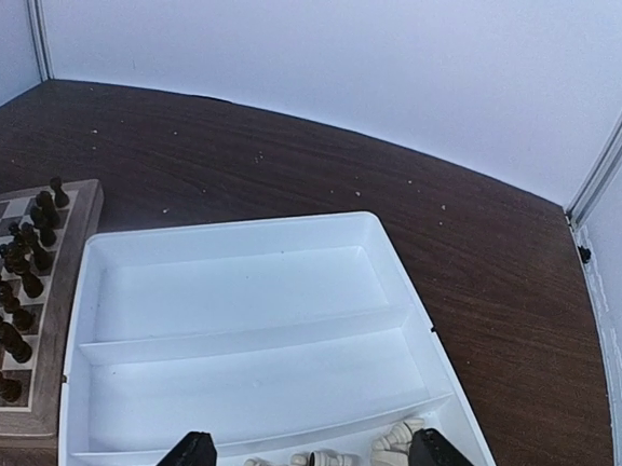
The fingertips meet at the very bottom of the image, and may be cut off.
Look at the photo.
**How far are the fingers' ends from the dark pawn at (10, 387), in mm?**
237

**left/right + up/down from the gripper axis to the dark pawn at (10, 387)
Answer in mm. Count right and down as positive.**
(-213, 75)

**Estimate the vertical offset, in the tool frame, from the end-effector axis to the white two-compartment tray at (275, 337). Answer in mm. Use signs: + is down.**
80

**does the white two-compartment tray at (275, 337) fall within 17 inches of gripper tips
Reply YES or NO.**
YES

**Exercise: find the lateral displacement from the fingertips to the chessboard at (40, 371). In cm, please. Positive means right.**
-19.8

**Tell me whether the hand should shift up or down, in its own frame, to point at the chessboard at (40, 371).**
down

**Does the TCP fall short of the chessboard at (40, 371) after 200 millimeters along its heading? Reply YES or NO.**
NO

